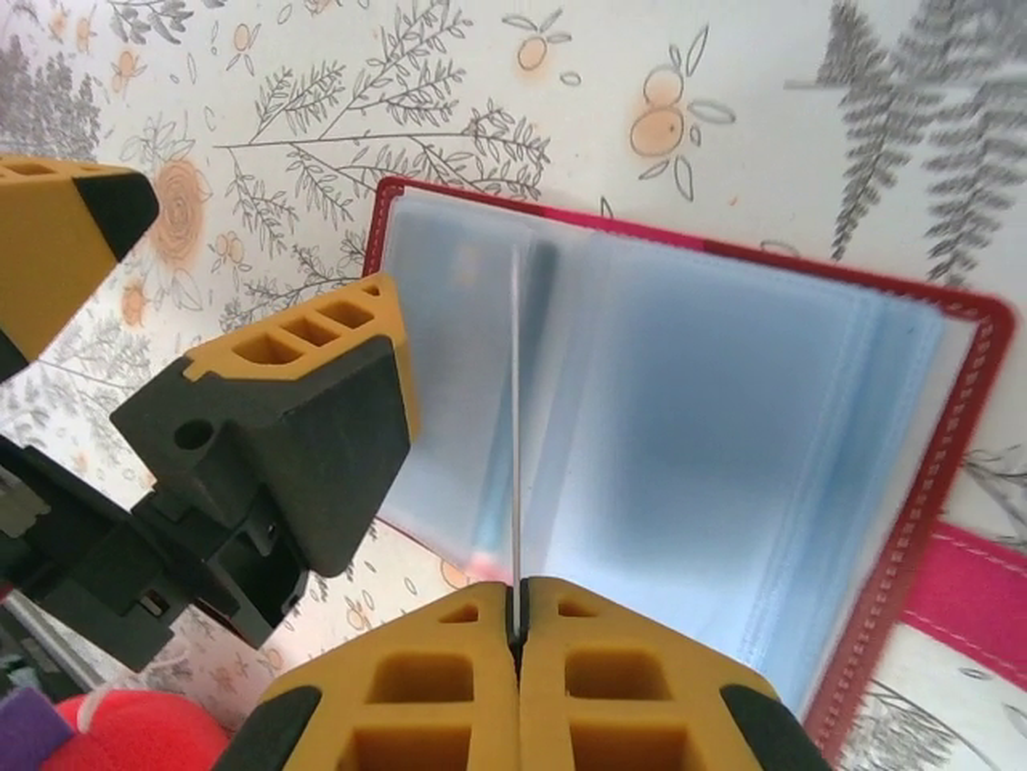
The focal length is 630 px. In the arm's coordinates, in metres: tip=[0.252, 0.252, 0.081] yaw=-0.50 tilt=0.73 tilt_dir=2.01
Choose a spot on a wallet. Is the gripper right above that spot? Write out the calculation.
Wallet: pixel (722, 418)
Spot straight below the gripper: (681, 519)
Gap right in the picture ≈ 0.009 m
Gap up in the picture ≈ 0.024 m
Picture right, in the arm's axes = (cos(yaw), sin(yaw)) = (cos(-0.50), sin(-0.50)) = (0.878, -0.479)
Picture up, in the arm's axes = (-sin(yaw), cos(yaw)) = (0.479, 0.878)
Move = gap right · picture right + gap up · picture up = 0.009 · (0.878, -0.479) + 0.024 · (0.479, 0.878) = (0.019, 0.017) m
Target = tip + move = (0.252, 0.252) + (0.019, 0.017) = (0.271, 0.269) m
Length of the move = √(0.019² + 0.017²) = 0.025 m
Lined up (within 0.02 m)? 0.025 ≥ 0.02, so no
